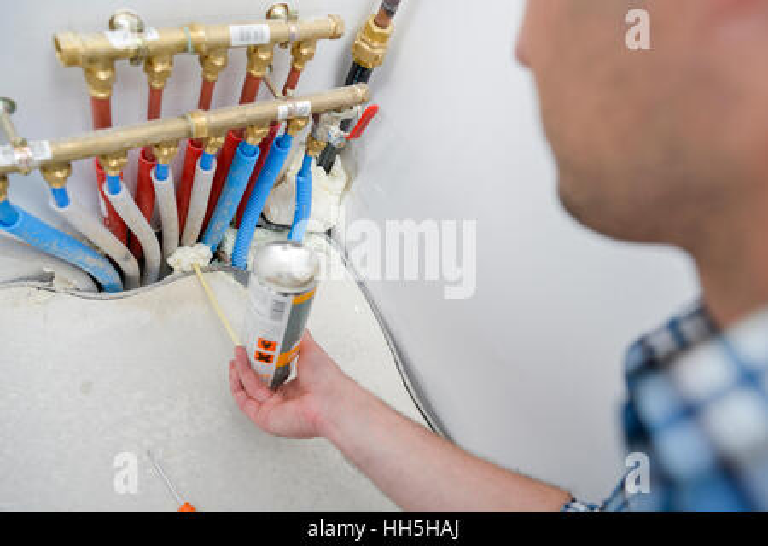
less depth (the blue pex pipe at (260, 198) vs the label on cartridge at (273, 330)) = label on cartridge
point (96, 0) depth from viewpoint (cm) = 82
the brass manifold at (193, 43) distance from lens (cm) = 84
the brass fitting at (371, 45) depth from viewpoint (cm) = 103
point (512, 94) depth estimate (cm) = 90
point (497, 12) distance from viewpoint (cm) = 90
